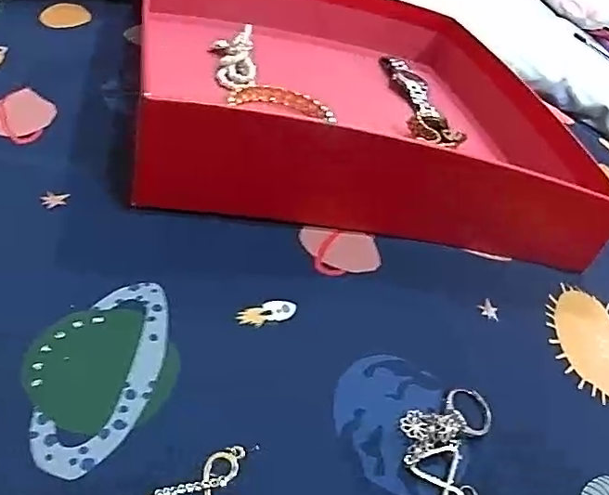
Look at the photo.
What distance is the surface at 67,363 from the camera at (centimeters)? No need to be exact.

about 16 centimeters

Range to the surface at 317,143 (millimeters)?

about 210 millimeters

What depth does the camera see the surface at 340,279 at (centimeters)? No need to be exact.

about 22 centimeters

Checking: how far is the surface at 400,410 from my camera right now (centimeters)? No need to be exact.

about 19 centimeters

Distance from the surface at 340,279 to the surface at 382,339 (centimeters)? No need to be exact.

about 3 centimeters

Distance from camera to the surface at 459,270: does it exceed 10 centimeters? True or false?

true

